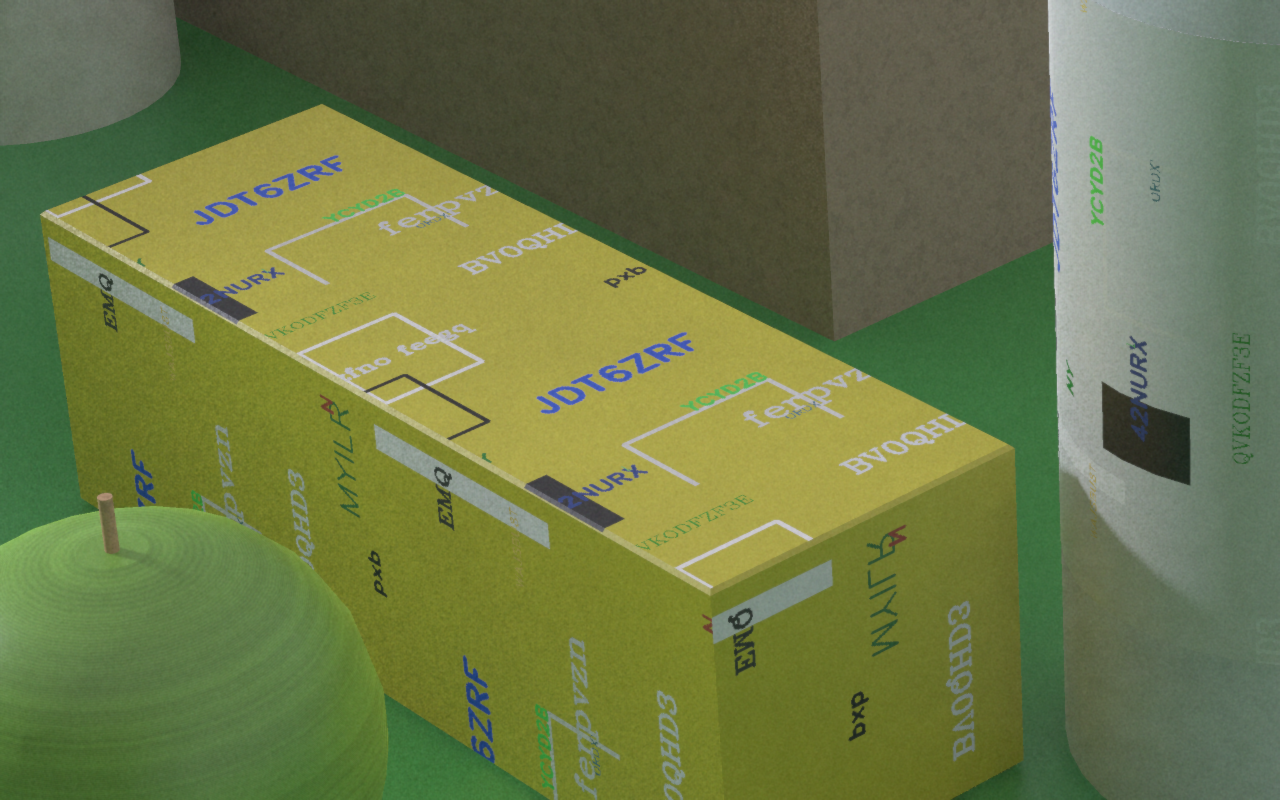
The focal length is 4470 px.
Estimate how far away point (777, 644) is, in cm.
75.4
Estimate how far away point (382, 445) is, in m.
0.81
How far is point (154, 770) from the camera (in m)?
0.72
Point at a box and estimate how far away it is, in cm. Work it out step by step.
Position in the image: (548, 476)
Opposite edges: (419, 714), (642, 263)
Span in pixels = √((642 - 419)² + (714 - 263)²) = 503 px
True span ≈ 9.5 cm
Distance from the camera = focal length × true span / span in pixels = 4470 × 9.5 / 503 = 84.4 cm
